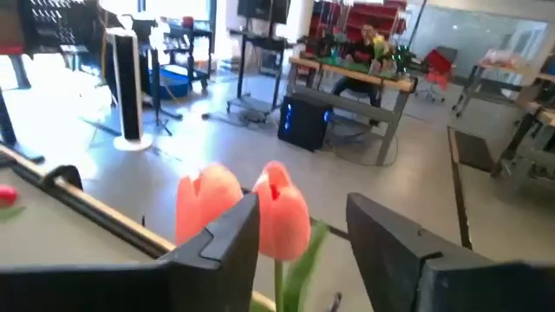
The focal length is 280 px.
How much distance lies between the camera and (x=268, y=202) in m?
0.116

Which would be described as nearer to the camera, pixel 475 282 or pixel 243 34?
pixel 475 282

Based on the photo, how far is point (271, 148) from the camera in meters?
2.976

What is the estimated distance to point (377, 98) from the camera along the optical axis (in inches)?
118.88

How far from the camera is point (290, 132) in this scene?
10.242 feet

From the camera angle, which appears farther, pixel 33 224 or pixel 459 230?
pixel 459 230

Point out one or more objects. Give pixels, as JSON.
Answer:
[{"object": "stem", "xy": [277, 290]}]

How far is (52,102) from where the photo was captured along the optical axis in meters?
3.030

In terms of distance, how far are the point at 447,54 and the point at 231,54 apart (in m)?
3.827

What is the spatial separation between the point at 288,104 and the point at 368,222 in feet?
9.774

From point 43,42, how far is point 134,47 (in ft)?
1.779

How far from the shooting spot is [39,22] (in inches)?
70.88

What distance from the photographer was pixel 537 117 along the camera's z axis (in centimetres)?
268.5

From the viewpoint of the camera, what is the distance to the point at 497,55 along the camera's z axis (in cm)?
457.2

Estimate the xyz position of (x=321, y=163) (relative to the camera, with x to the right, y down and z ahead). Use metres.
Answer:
(0.386, 0.072, 2.887)

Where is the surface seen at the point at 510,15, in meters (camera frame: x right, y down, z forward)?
(3.533, -2.202, 4.356)

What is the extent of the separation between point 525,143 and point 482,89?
8.275 ft

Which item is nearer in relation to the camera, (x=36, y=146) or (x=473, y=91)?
(x=36, y=146)
